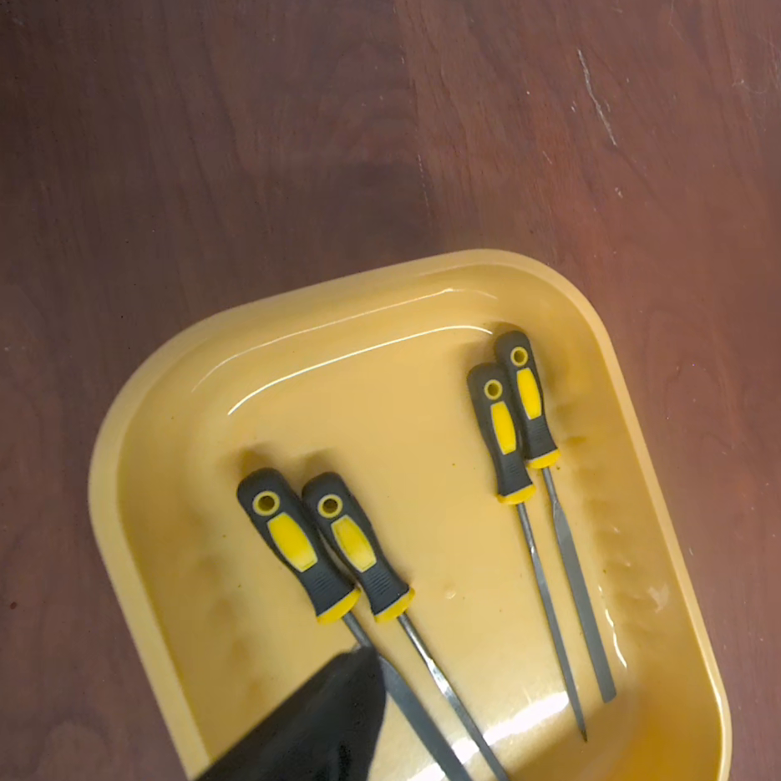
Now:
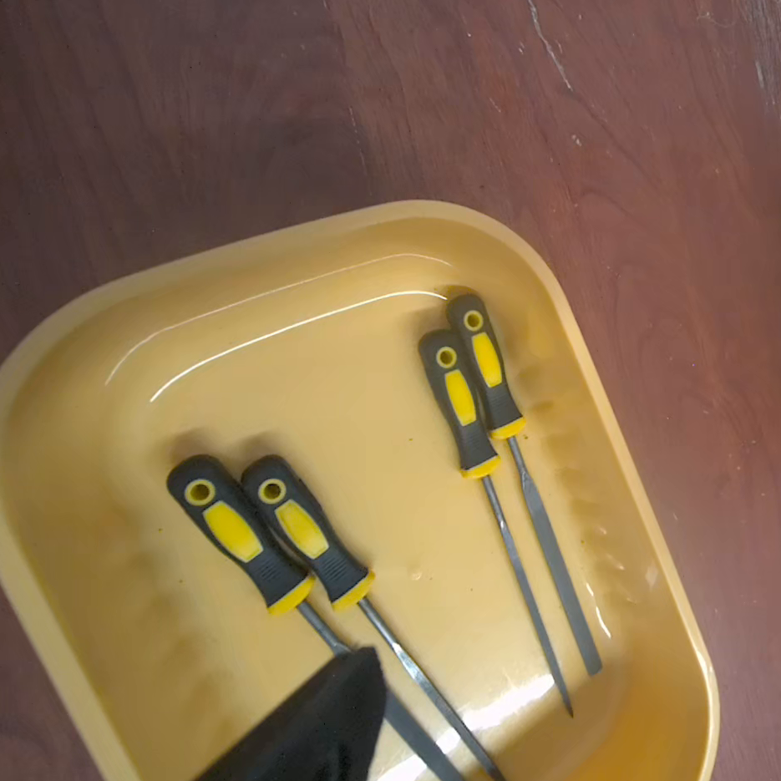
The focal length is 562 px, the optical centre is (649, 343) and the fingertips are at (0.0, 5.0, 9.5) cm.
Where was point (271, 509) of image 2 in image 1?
[327, 522]
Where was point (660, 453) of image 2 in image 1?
[680, 489]
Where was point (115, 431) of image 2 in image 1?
[193, 442]
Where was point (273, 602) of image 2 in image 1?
[322, 611]
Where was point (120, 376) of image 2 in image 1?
[201, 391]
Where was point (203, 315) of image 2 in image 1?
[279, 339]
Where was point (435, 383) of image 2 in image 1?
[480, 413]
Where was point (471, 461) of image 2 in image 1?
[508, 488]
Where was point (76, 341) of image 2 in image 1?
[182, 365]
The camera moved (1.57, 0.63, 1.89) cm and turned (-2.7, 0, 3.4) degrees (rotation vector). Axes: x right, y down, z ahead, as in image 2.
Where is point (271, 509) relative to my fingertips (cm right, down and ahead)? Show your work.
Match in image 1: (327, 522)
Lens distortion: small
With the camera's turn undone = (327, 522) rotated by (2.7, 0, -3.4) degrees = (342, 512)
Shift in x = 342 − 271 = 71 px
Pixels from centre = 342 − 649 = -307 px
Depth = (focal length × move right − pixels from centre × move ahead) / shift = (562 × 1.57 − (-307) × 1.89) / 71 = (882.34 − (-580.23)) / 71 = 1462.57 / 71 = 20.6 cm
Right of the camera ≈ -13.9 cm
Down from the camera ≈ 5.7 cm
Offset = (right, down, depth) − fingertips = (-13.9, 5.7, 20.6) − (0.0, 5.0, 9.5) = (-13.9, 0.7, 11.1) cm
Between the fingers? no
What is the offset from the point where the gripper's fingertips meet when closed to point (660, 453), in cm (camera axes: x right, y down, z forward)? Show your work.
Match in image 1: (680, 489)
Lens distortion: small
With the camera's turn undone = (680, 489) rotated by (2.7, 0, -3.4) degrees = (687, 459)
Shift in x = 687 − 660 = 27 px
Pixels from centre = 687 − 649 = 38 px
Depth = (focal length × move right − pixels from centre × move ahead) / shift = (562 × 1.57 − 38 × 1.89) / 27 = (882.34 − 71.82) / 27 = 810.52 / 27 = 30.0 cm
Right of the camera ≈ 0.6 cm
Down from the camera ≈ 5.5 cm
Offset = (right, down, depth) − fingertips = (0.6, 5.5, 30.0) − (0.0, 5.0, 9.5) = (0.6, 0.5, 20.5) cm
Between the fingers? no
